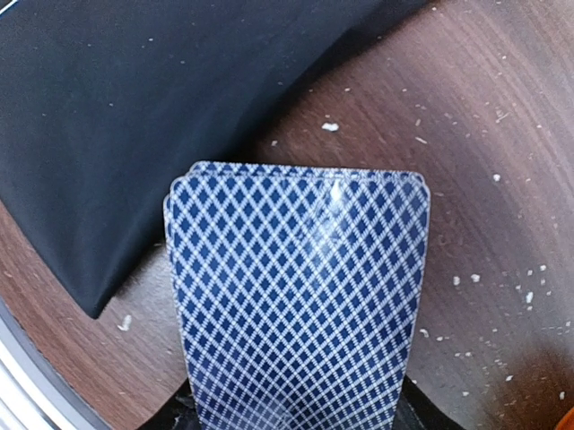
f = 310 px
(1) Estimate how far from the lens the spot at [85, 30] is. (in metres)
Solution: Close to 0.078 metres.
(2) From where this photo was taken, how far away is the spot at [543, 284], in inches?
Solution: Roughly 4.3 inches.
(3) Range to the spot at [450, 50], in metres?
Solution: 0.100 metres or so.
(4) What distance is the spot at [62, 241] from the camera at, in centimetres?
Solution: Looks like 7.7 centimetres.
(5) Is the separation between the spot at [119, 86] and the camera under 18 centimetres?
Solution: yep
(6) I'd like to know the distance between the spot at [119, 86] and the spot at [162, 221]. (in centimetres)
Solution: That's roughly 4.6 centimetres.
